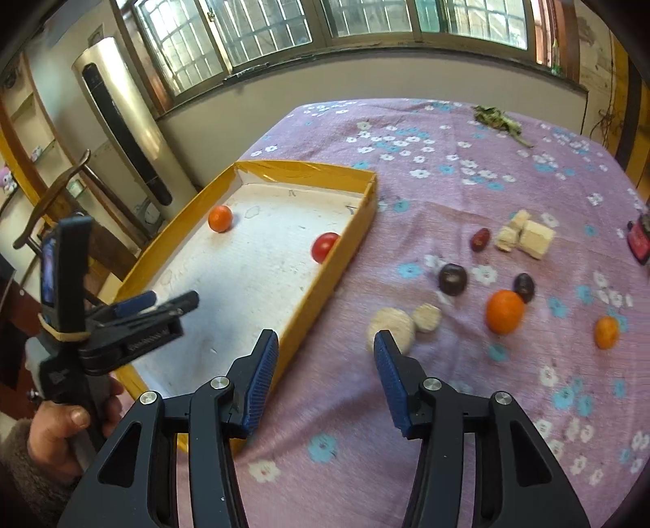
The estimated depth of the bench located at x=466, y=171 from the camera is 28.3 cm.
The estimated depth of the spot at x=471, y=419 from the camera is 6.1 cm.
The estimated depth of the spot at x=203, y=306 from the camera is 24.3 cm.
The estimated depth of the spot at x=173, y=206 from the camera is 162.7 cm.
